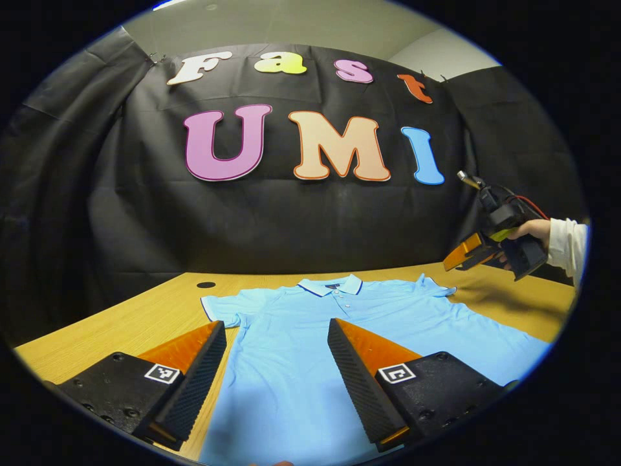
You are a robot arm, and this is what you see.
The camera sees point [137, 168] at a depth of 0.566 meters.
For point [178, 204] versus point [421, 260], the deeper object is point [421, 260].
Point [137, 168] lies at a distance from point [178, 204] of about 0.282 meters.
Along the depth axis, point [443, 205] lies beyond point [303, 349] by 0.522 meters.
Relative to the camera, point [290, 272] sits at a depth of 0.687 meters.
